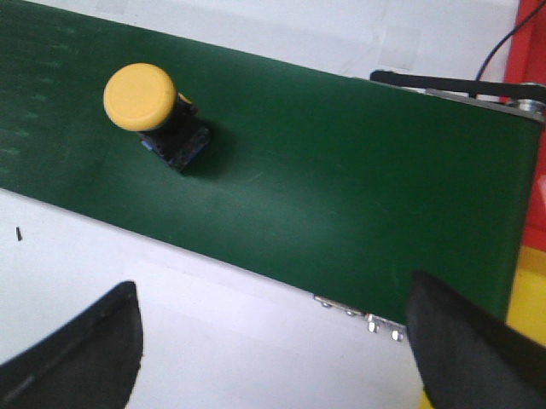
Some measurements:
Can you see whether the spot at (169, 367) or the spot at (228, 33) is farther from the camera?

spot at (228, 33)

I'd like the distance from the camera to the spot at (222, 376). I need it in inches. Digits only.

12.7

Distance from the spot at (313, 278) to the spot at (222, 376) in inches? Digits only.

4.8

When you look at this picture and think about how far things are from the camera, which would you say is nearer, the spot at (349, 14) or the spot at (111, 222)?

spot at (111, 222)

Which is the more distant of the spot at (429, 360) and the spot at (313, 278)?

spot at (313, 278)

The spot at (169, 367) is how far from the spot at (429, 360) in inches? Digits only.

10.7

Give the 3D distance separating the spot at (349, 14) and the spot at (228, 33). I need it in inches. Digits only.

4.4

